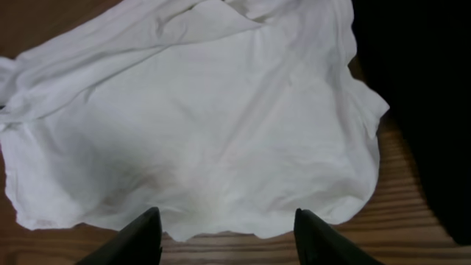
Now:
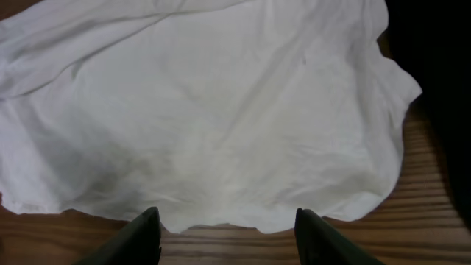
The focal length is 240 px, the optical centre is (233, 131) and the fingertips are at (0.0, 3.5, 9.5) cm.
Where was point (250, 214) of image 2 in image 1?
[248, 221]
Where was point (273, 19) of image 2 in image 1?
[261, 47]
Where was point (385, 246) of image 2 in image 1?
[372, 246]
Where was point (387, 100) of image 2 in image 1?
[361, 115]
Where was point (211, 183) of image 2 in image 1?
[212, 193]
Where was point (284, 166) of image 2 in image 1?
[276, 176]
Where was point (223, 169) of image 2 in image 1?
[222, 180]
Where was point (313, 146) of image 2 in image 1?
[301, 156]
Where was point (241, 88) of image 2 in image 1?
[236, 107]
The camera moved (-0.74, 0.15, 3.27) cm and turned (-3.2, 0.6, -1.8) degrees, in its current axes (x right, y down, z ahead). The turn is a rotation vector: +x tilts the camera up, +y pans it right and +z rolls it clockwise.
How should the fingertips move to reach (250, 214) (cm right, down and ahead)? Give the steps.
Match in image 1: (248, 221)
Lens distortion: small
With the camera's turn undone = (248, 221) rotated by (3.2, -0.6, 1.8) degrees = (243, 206)
Parallax in y = 206 − 214 = -8 px, too small to triangulate
Depth ≈ 29.2 cm
Right of the camera = (x − centre x) × depth ÷ focal length = (250 − 233) × 29.2 ÷ 240 = 2.1 cm
Down from the camera = (y − centre y) × depth ÷ focal length = (214 − 131) × 29.2 ÷ 240 = 10.1 cm
From the fingertips = (right, down, depth) − fingertips = (2.1, 10.1, 29.2) − (0.0, 3.5, 9.5) = (2.1, 6.6, 19.7) cm
Is that point where the fingertips would close? no
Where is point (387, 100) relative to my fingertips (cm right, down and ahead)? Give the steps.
Match in image 1: (361, 115)
Lens distortion: small
With the camera's turn undone = (361, 115) rotated by (3.2, -0.6, 1.8) degrees = (359, 106)
Parallax in x = 359 − 387 = -28 px
Pixels from centre = 359 − 233 = 126 px
Depth = (focal length × move right − pixels from centre × move ahead) ÷ parallax = (240 × (-0.74) − 126 × 3.27) ÷ (-28) = (-177.6 − 412.02) ÷ (-28) = -589.62 ÷ (-28) = 21.1 cm
Right of the camera ≈ 13.8 cm
Down from the camera ≈ -2.8 cm
From the fingertips = (right, down, depth) − fingertips = (13.8, -2.8, 21.1) − (0.0, 3.5, 9.5) = (13.8, -6.3, 11.6) cm
Is that point where the fingertips would close? no
